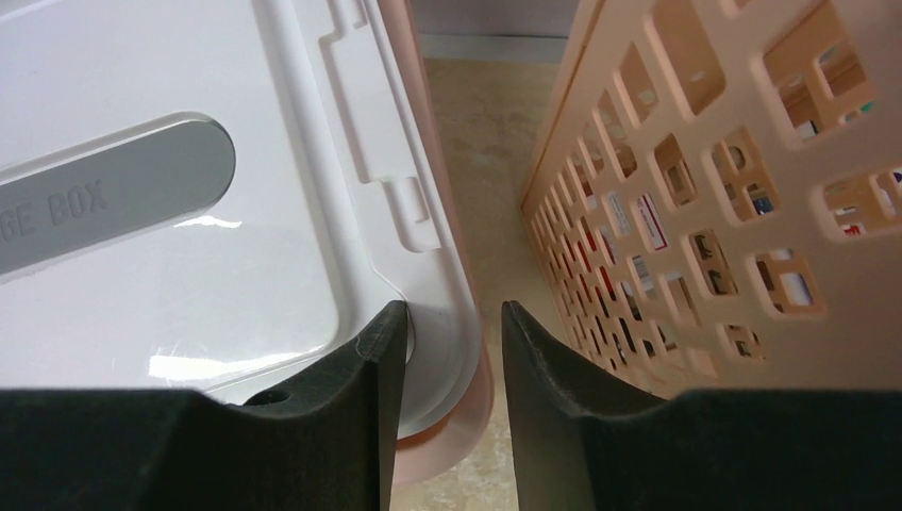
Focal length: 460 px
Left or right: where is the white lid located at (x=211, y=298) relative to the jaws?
left
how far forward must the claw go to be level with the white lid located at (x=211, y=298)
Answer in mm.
11 mm
